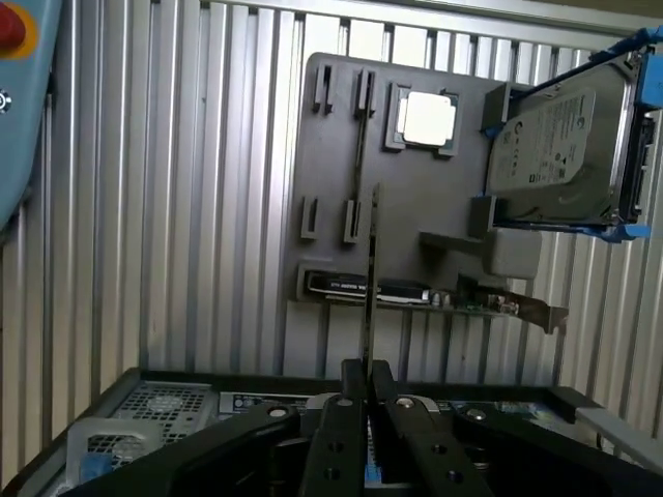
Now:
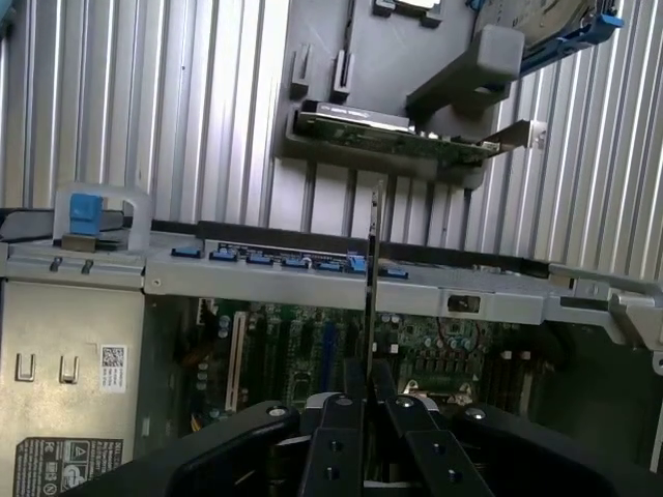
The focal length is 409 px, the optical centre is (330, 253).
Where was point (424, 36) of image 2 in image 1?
[436, 168]
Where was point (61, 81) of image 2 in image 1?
[75, 244]
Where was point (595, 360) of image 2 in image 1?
out of view
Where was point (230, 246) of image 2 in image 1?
[245, 398]
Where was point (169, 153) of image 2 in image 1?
[182, 306]
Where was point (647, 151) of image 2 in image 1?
out of view
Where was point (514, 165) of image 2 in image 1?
[535, 287]
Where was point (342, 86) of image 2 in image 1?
[352, 237]
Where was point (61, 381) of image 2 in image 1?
out of view
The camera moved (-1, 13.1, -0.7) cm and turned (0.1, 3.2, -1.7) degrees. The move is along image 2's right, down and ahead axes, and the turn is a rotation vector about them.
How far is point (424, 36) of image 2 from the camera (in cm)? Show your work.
Same point in image 1: (436, 168)
Lens distortion: small
Corrected for the turn = (436, 168) rotated by (-0.1, -3.2, 1.7) degrees = (414, 173)
Disparity in y = 173 - 36 = 137 px
Pixels from centre = 173 - 253 = -80 px
Depth = (focal length * move down - pixels from centre * move ahead) / disparity = (409 * 13.1 - (-80) * (-0.7)) / 137 = (5357.9 - 56) / 137 = 5301.9 / 137 = 38.7 cm
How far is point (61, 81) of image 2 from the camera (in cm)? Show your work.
Same point in image 1: (75, 244)
Lens distortion: small
Corrected for the turn = (75, 244) rotated by (-0.1, -3.2, 1.7) degrees = (43, 236)
Disparity in y = 236 - 81 = 155 px
Pixels from centre = 236 - 253 = -17 px
Depth = (focal length * move down - pixels from centre * move ahead) / disparity = (409 * 13.1 - (-17) * (-0.7)) / 155 = (5357.9 - 11.9) / 155 = 5346 / 155 = 34.5 cm
